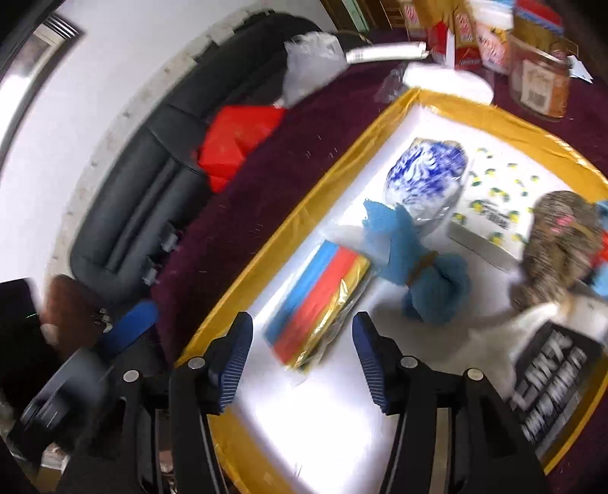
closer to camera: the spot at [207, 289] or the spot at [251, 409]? The spot at [251, 409]
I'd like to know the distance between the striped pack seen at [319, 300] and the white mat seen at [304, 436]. 10.3 centimeters
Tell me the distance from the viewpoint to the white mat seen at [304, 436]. 12.9 centimeters
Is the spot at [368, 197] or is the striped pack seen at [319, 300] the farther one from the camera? The spot at [368, 197]
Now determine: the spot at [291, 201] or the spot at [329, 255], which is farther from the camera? The spot at [291, 201]
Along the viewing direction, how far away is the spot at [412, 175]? 13.4 centimeters
